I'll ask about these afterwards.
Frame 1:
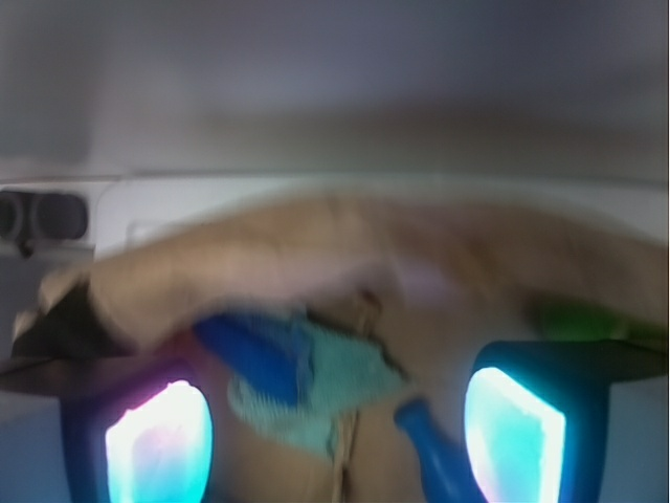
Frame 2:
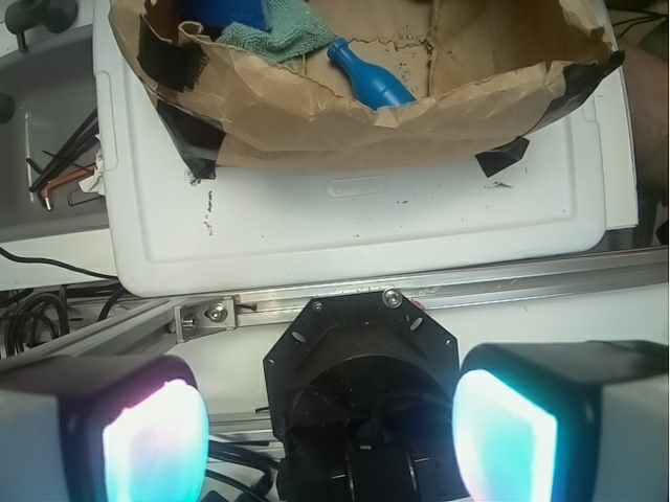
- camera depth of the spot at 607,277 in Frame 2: 25.1 centimetres
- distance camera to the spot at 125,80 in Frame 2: 25.4 centimetres
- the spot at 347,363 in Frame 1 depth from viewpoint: 16.4 centimetres
